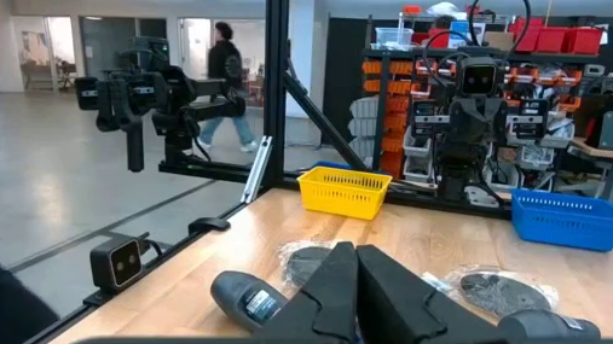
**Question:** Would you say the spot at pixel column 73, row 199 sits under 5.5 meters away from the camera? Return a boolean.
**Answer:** true

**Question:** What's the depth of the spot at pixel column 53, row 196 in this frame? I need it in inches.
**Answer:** about 114 inches

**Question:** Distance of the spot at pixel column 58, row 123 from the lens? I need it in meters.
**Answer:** about 5.01 meters

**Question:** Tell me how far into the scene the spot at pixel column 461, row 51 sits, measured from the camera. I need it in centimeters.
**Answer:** about 61 centimeters

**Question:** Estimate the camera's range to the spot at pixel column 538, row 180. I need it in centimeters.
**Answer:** about 210 centimeters

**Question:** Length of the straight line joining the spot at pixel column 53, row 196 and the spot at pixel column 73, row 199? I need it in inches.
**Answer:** about 6 inches

